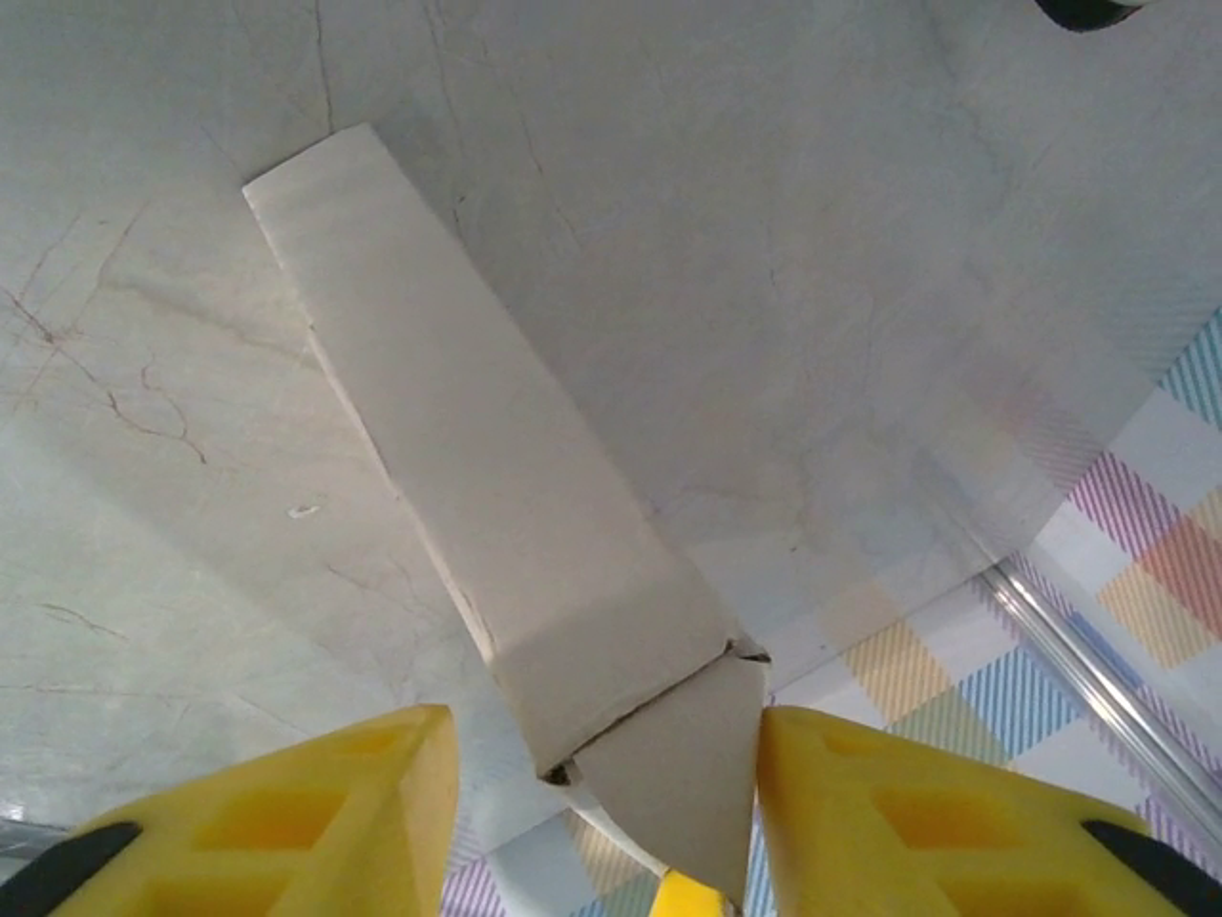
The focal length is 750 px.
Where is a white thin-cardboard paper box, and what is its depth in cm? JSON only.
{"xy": [625, 669], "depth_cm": 8.5}
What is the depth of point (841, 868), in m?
0.062
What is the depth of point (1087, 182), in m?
0.296
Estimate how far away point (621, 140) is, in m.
0.181
